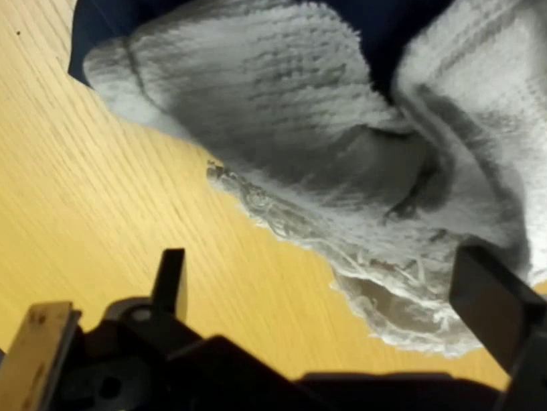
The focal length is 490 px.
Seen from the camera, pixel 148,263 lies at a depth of 13 inches.
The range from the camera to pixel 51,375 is 4 inches.
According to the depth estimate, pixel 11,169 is 11 inches from the camera.
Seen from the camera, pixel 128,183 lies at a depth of 12 inches.
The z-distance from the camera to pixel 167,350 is 4 inches.
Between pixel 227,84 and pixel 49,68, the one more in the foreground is pixel 227,84.
